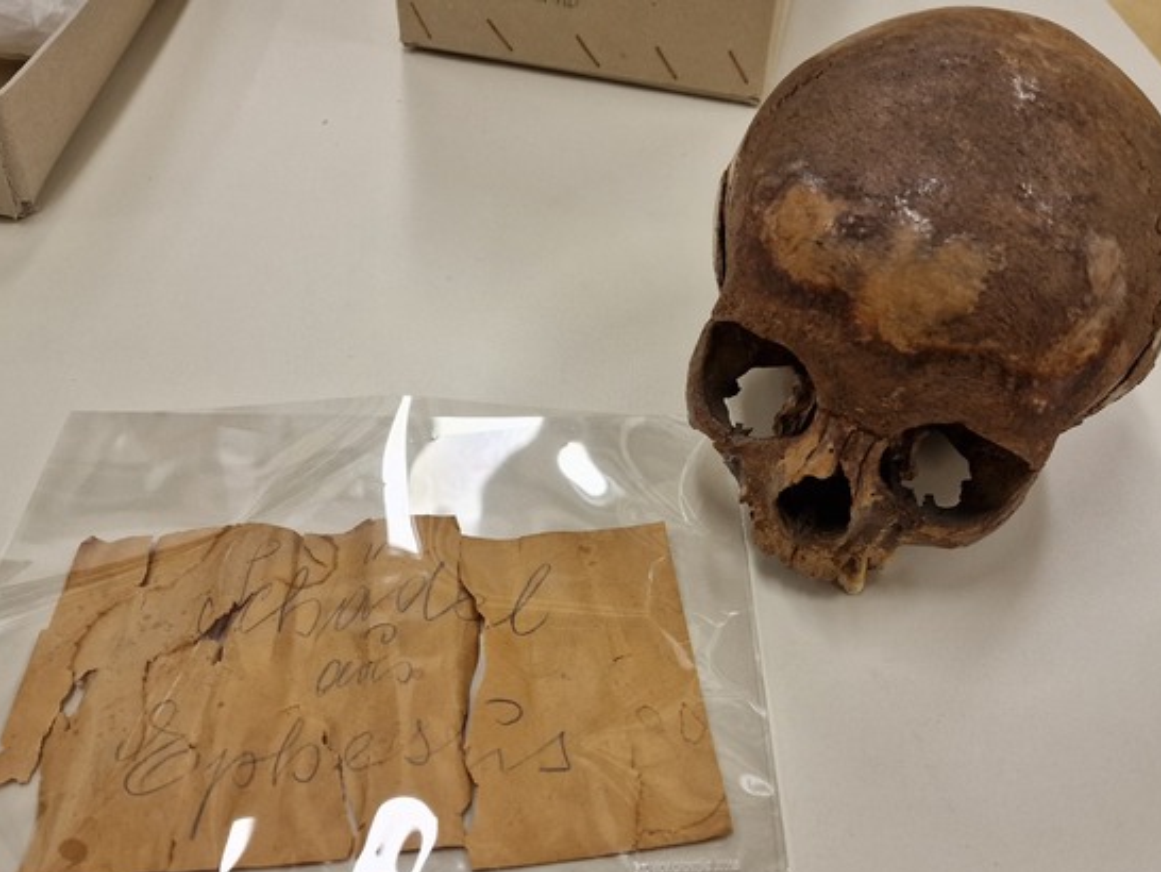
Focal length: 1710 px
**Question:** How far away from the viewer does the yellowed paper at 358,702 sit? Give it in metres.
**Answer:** 0.430 metres

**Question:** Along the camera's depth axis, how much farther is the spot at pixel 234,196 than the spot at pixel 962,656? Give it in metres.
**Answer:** 0.111 metres

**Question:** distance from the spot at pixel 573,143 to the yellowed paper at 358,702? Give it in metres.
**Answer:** 0.263 metres

